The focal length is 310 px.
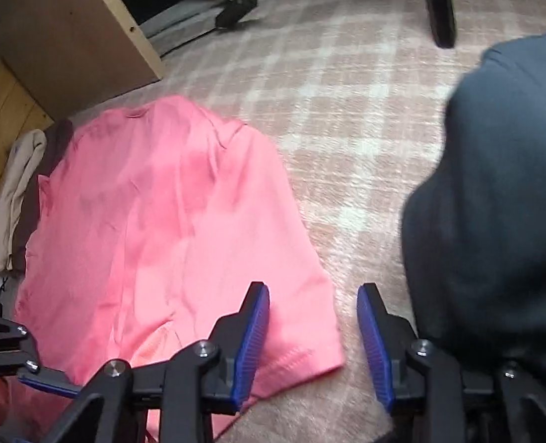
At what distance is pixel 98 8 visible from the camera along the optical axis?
0.796 ft

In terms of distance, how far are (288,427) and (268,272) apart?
2.97 inches

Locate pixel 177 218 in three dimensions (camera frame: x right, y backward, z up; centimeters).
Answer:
(-6.1, -19.0, 0.2)

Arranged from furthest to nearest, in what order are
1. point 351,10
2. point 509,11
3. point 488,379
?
point 351,10 > point 509,11 > point 488,379

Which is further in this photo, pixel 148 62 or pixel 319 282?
pixel 148 62

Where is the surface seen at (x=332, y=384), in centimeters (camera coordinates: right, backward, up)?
(2.3, -11.4, -6.9)

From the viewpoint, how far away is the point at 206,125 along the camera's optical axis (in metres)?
0.201

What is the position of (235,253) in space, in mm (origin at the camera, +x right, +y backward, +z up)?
(-20, -159, -17)

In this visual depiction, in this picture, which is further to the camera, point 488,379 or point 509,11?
point 509,11

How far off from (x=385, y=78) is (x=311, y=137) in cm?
5.6

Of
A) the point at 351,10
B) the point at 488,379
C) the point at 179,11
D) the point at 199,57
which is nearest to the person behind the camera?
the point at 488,379

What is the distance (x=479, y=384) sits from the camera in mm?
56

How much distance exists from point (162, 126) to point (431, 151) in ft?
0.666

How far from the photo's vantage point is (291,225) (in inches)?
5.88

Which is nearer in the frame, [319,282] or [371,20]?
[319,282]

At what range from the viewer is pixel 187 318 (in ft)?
0.524

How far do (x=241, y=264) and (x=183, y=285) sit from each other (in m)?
0.041

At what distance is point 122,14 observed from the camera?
260 millimetres

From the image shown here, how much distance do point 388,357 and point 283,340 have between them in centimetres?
6.5

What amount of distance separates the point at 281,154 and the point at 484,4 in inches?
7.13

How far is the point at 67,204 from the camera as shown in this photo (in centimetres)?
32.2

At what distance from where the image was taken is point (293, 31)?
0.703 ft

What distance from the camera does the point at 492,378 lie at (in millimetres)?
57
